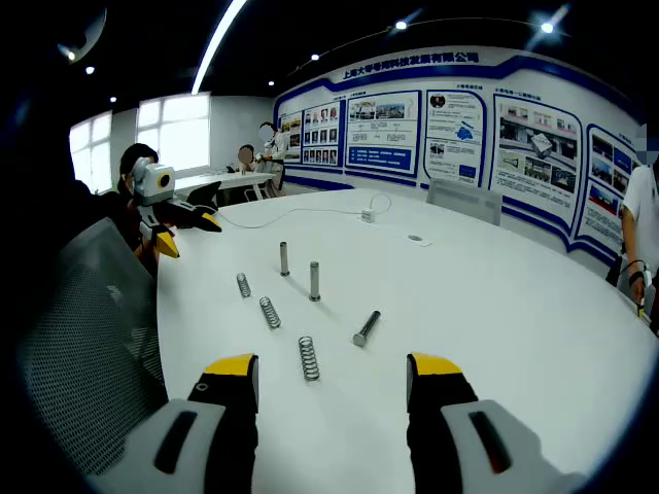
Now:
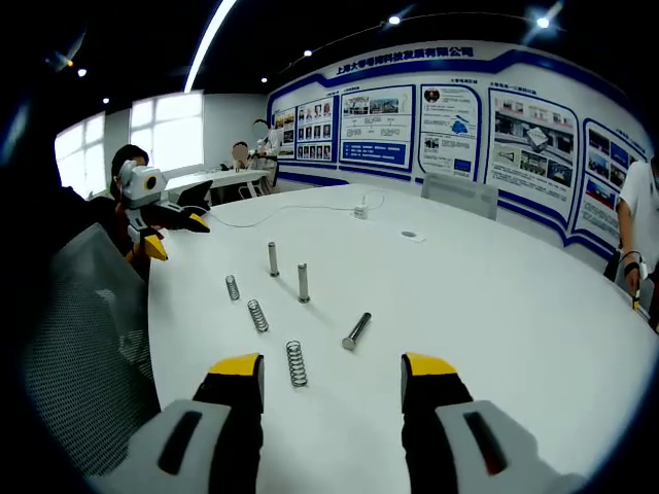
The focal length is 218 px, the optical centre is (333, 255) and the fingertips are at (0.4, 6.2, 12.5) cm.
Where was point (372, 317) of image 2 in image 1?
[381, 316]
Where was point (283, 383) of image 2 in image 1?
[295, 377]
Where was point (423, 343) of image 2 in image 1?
[431, 342]
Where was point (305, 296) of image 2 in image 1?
[316, 295]
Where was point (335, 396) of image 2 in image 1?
[345, 391]
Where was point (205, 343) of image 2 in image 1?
[214, 340]
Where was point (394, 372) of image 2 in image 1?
[400, 371]
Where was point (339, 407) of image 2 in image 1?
[349, 401]
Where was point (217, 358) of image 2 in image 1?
[215, 358]
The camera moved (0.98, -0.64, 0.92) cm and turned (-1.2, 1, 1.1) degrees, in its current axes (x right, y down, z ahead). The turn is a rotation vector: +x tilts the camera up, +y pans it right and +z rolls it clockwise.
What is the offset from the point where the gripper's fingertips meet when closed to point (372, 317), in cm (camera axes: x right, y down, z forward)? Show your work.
Match in image 1: (381, 316)
Lens distortion: small
With the camera's turn undone = (381, 316) rotated by (1.2, -1, -1.1) degrees = (378, 310)
Shift in y = 310 − 317 = -7 px, too small to triangulate
Estimated depth ≈ 27.4 cm
Right of the camera ≈ 5.1 cm
Down from the camera ≈ 8.2 cm
Offset = (right, down, depth) − fingertips = (5.1, 8.2, 27.4) − (0.4, 6.2, 12.5) = (4.7, 2.0, 14.9) cm
Between the fingers? no
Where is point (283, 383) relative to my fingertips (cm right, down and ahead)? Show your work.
Match in image 1: (295, 377)
Lens distortion: too large to triangulate
Estimated depth ≈ 18.3 cm
Right of the camera ≈ -4.9 cm
Down from the camera ≈ 12.6 cm
Offset = (right, down, depth) − fingertips = (-4.9, 12.6, 18.3) − (0.4, 6.2, 12.5) = (-5.3, 6.4, 5.8) cm
Between the fingers? no
